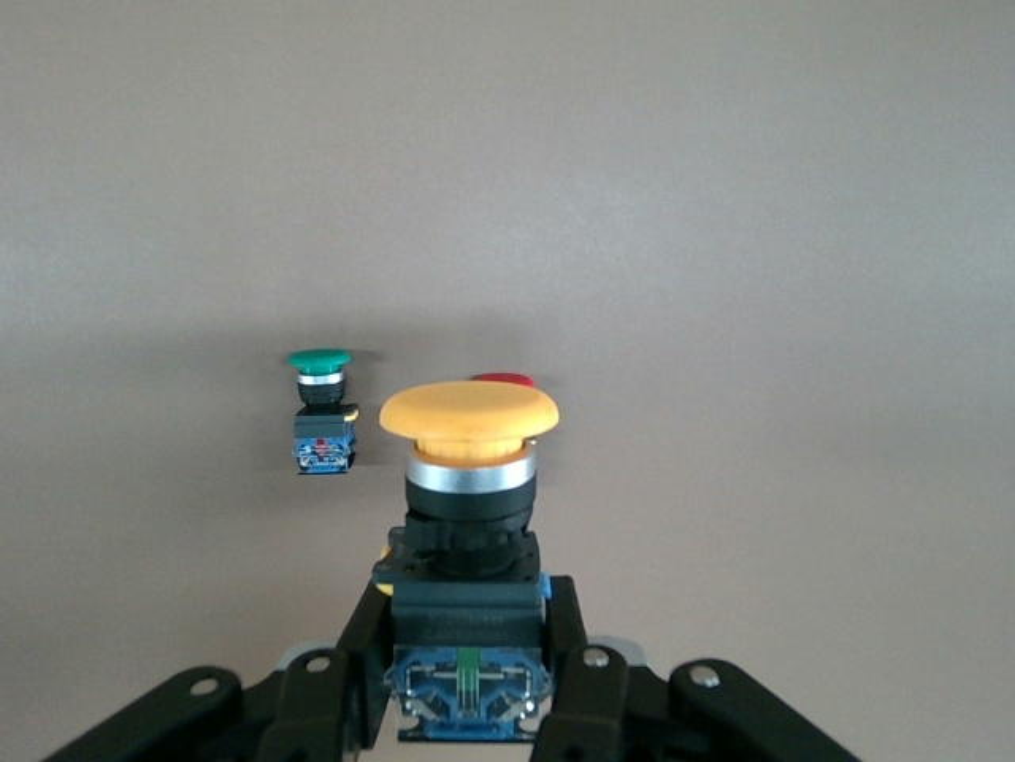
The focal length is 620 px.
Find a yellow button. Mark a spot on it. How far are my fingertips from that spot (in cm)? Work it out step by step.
Where the fingertips would meet: pixel (470, 607), depth ≈ 16.4 cm
Yellow button: pixel (460, 421), depth ≈ 13.4 cm
Ahead = object depth − fingertip depth = 13.4 − 16.4 = -3.0 cm
Right of the fingertips ≈ 0.0 cm
Down from the fingertips ≈ -5.1 cm
Distance = √(ahead² + right² + down²) = √((-3.0)² + 0.0² + (-5.1)²) = 5.9 cm
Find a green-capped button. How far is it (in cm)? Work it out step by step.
Pixel: (311, 361)
Opposite edges: (289, 361), (348, 361)
Span in the image = 348 − 289 = 59 px
Real span ≈ 3.6 cm
Distance from the camera = focal length × real span / span in the image = 620 × 3.6 / 59 = 37.8 cm
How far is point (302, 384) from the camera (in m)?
0.389
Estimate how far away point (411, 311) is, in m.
0.409
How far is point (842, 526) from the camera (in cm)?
45.5
